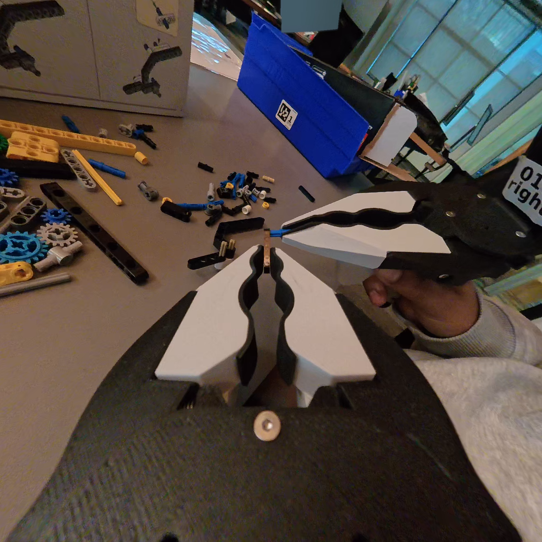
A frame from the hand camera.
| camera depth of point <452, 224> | 15 centimeters. |
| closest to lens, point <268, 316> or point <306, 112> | Point <268, 316>. |
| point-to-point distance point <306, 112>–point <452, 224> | 34 centimeters. |
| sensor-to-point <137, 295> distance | 14 centimeters. |
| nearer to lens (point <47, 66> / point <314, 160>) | Point <47, 66>. |
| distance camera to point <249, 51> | 40 centimeters. |
